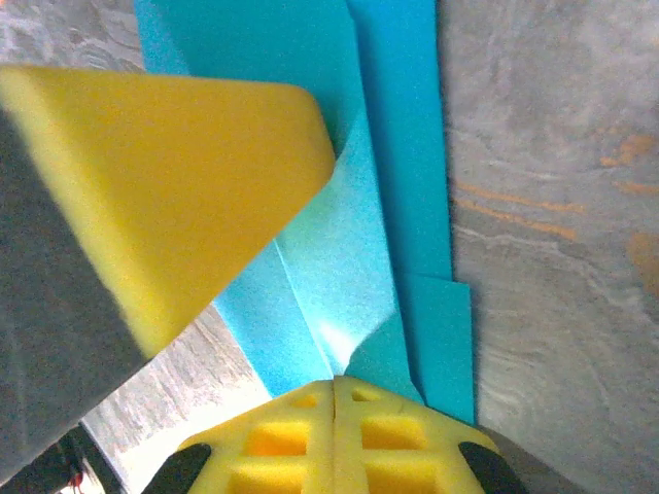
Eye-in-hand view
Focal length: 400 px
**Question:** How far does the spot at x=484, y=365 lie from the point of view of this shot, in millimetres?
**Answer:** 68 millimetres

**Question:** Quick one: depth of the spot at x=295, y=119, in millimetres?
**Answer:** 59 millimetres

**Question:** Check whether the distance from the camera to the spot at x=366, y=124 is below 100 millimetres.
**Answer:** yes

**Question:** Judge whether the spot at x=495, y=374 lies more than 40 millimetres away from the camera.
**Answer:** yes

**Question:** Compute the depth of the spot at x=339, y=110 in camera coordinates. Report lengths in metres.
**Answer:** 0.070 metres

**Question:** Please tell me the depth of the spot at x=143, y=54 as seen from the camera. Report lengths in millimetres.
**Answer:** 112 millimetres

